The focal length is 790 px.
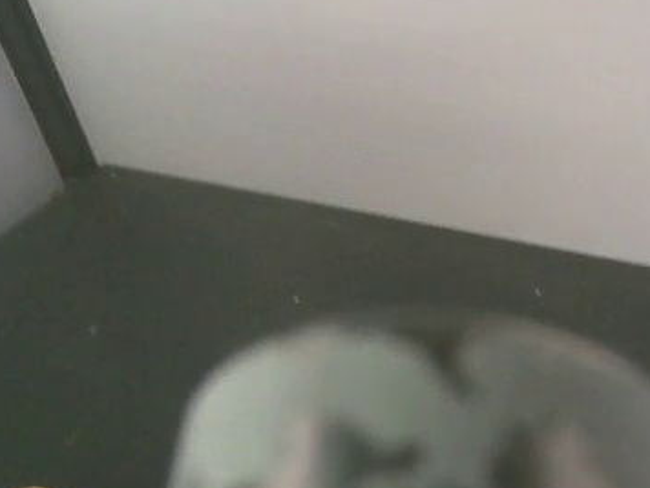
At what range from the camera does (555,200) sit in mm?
568

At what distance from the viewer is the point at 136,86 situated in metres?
0.769

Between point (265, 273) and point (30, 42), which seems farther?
point (30, 42)

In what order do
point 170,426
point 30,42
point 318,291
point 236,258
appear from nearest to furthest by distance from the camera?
point 170,426
point 318,291
point 236,258
point 30,42

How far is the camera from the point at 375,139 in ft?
2.091

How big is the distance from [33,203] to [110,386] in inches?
14.91

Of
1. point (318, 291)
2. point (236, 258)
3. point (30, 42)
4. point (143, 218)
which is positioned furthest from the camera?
point (30, 42)

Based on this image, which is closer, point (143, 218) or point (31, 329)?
point (31, 329)

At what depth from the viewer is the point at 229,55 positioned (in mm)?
677

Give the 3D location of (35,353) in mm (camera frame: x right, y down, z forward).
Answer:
(-209, 81, 595)

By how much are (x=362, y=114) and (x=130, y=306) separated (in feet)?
0.762

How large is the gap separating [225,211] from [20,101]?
0.271 m

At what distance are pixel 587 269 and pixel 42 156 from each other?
581 millimetres

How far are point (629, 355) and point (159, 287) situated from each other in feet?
1.168

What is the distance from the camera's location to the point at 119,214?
0.743 metres

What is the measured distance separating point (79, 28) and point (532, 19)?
448mm

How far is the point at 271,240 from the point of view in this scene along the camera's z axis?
656 millimetres

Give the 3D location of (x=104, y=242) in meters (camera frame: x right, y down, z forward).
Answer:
(-0.188, -0.001, 0.707)

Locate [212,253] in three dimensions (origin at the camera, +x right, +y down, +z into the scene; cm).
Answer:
(-8.9, 0.8, 65.7)

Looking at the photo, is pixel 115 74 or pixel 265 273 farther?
pixel 115 74

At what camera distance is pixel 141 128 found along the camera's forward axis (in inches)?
31.48

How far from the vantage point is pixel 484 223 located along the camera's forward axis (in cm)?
61.6

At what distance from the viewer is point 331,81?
2.065 ft
